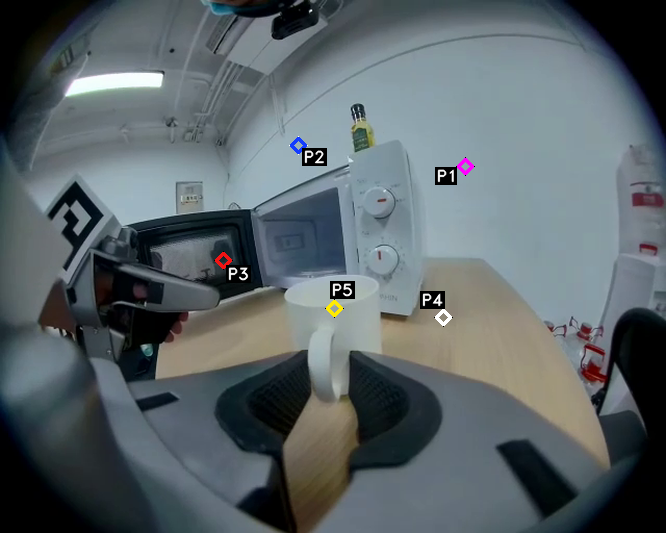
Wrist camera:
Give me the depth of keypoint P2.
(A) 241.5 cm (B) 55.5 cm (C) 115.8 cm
(C)
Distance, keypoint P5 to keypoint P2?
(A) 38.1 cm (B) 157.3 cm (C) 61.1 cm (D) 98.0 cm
(B)
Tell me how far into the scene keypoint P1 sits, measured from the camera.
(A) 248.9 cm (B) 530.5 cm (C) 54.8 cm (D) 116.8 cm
(C)
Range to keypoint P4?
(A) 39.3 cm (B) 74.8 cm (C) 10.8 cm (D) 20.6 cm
(D)
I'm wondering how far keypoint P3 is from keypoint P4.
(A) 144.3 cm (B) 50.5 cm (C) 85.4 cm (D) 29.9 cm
(B)
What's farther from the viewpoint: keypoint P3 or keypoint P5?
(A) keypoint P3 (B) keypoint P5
(A)
